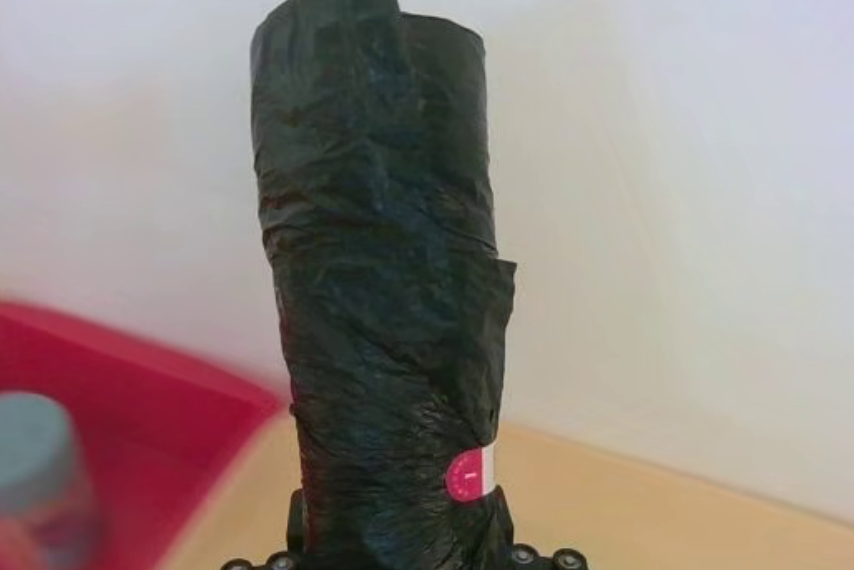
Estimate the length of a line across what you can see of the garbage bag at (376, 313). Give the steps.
Physical span: about 4.4 cm
Edge pixels: (282, 326), (513, 296)
Span in pixels = sqrt((513 - 282)^2 + (326 - 296)^2) = 233 px
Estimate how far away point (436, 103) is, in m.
0.112
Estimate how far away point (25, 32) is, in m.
0.254
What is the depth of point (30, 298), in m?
0.346
